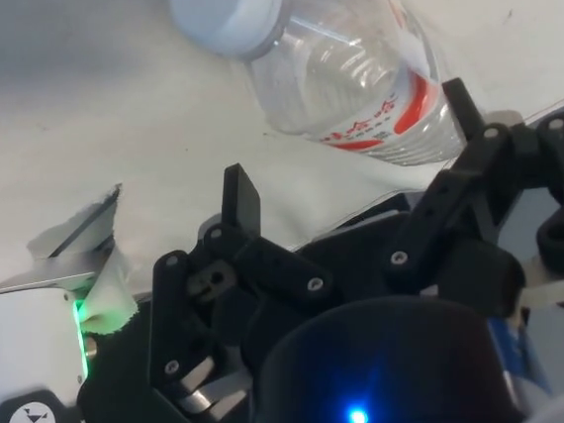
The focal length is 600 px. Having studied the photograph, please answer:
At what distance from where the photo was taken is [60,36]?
0.748ft

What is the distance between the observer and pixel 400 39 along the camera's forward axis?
0.735 ft

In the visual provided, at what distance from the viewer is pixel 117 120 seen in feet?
1.012

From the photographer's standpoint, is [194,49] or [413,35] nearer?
[413,35]

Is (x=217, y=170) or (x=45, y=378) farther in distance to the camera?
(x=45, y=378)

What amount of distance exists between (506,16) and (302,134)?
181mm

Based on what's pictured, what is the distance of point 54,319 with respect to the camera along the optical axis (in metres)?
0.541

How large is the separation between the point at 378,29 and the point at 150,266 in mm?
506

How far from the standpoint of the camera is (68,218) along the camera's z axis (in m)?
0.422

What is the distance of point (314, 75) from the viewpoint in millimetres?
204

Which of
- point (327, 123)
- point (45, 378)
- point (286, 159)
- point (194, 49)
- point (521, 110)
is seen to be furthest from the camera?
point (521, 110)

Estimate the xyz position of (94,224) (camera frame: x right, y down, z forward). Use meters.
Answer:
(-0.146, 0.010, 0.469)

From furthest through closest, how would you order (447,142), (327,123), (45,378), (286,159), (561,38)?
(45,378) → (286,159) → (561,38) → (447,142) → (327,123)

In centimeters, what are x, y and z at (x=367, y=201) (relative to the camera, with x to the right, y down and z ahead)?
(10.3, -1.2, 72.5)

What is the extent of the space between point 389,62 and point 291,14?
0.154 ft

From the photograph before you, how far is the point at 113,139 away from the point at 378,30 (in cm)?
17.3

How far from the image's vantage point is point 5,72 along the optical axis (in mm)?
239

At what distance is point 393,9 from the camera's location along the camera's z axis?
0.745 ft

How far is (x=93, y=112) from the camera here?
0.292m

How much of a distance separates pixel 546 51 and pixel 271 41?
12.21 inches

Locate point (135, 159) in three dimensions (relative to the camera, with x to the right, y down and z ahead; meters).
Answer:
(-0.090, -0.031, 0.366)

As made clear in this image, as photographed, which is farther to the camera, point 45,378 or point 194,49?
point 45,378

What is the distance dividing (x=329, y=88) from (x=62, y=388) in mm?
424
